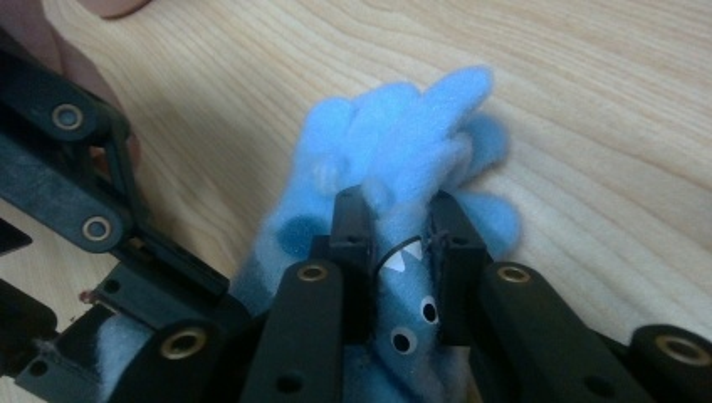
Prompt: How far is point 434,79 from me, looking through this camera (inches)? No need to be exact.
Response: 5 in

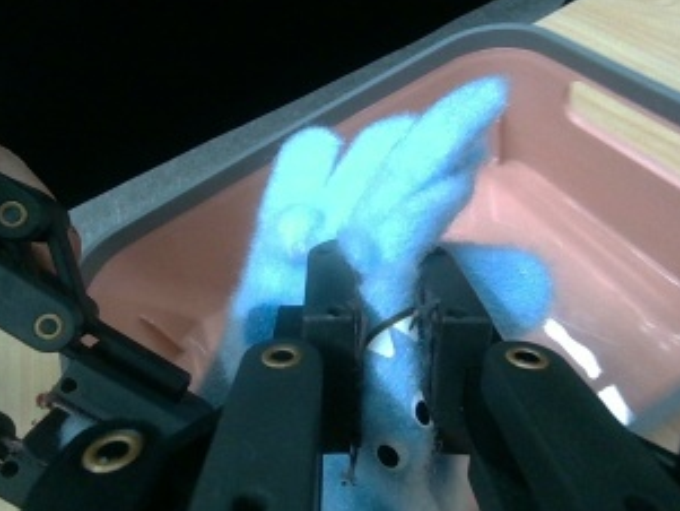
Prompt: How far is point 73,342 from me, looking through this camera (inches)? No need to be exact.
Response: 4 in

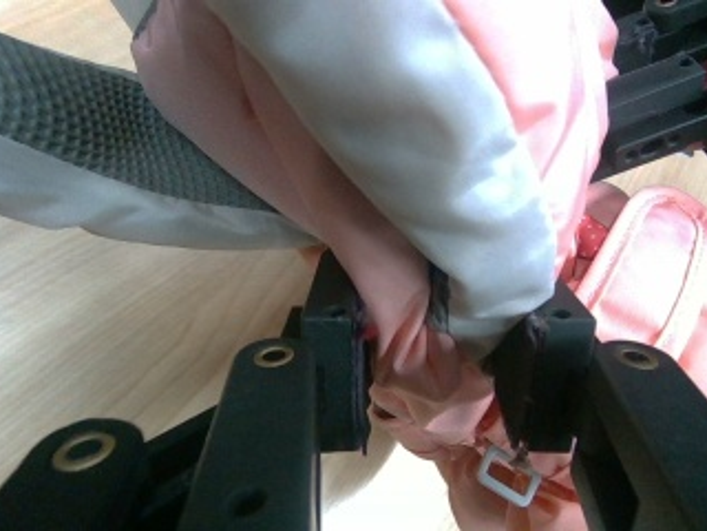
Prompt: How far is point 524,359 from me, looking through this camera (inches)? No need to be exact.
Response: 3 in

